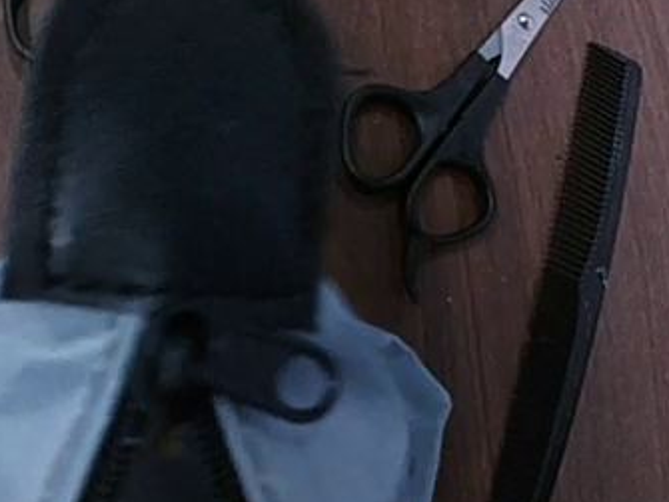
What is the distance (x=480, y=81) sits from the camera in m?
0.200

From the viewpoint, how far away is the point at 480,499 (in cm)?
19.1

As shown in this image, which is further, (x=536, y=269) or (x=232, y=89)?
(x=536, y=269)

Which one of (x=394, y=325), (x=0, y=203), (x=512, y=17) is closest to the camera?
(x=0, y=203)

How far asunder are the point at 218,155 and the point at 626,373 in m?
0.181

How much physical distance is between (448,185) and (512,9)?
0.224ft

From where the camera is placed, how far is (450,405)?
0.189 metres

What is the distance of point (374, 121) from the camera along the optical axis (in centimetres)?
19.0

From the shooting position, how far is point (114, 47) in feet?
0.269

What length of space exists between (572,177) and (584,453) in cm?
9.1

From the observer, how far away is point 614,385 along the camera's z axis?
21.2cm

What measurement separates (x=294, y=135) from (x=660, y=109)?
19.6 centimetres

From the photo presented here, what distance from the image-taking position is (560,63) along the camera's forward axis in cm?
21.6

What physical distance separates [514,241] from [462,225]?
0.019 meters

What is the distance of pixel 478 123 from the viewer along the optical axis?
0.197m

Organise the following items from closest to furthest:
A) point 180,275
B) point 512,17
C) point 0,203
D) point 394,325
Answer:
1. point 180,275
2. point 0,203
3. point 394,325
4. point 512,17

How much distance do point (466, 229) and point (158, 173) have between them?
0.127m

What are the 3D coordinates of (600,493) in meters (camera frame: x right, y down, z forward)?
(0.090, 0.081, 0.206)

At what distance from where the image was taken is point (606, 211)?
0.700 ft

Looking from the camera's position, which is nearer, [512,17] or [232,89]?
[232,89]

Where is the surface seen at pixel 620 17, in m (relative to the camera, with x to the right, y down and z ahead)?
(0.106, -0.089, 0.229)

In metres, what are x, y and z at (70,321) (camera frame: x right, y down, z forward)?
(-0.031, 0.008, 0.076)

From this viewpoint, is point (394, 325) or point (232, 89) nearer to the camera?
point (232, 89)
